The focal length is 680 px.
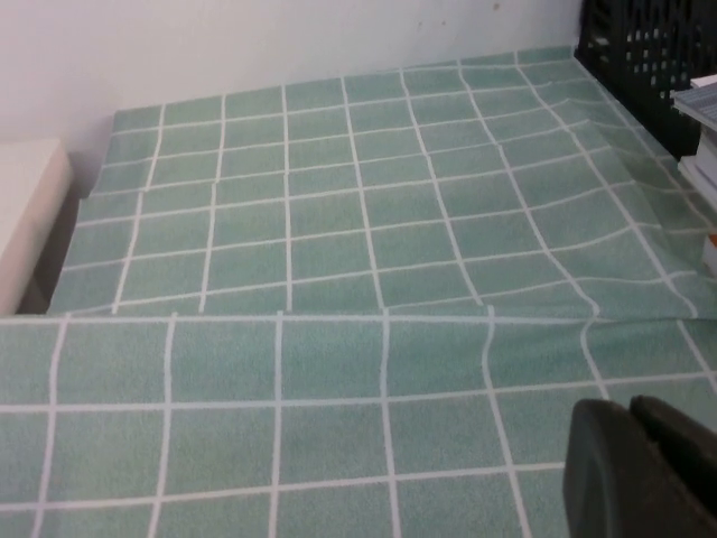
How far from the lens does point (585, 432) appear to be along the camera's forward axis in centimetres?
10.5

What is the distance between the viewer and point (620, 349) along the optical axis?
12.56 inches

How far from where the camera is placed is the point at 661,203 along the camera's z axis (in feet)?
1.311

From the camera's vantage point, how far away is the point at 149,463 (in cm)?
28.7

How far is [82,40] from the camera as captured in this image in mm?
521

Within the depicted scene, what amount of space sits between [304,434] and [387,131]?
0.275 metres

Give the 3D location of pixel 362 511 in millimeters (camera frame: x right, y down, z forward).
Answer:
(1, 92, 268)

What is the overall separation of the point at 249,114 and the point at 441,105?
0.151 m

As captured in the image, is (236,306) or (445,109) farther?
(445,109)

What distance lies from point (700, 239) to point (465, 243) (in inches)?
4.95

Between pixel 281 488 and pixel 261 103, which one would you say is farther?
pixel 261 103

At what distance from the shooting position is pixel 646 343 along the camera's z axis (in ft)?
1.051

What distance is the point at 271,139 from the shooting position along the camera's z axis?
1.665 ft

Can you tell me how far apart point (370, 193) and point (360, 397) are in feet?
0.572

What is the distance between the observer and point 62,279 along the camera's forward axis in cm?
39.9

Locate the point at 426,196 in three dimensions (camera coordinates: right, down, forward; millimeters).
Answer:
(42, -51, 433)

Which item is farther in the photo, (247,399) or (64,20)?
(64,20)

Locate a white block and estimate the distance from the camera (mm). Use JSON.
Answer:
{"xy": [28, 214], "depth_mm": 469}
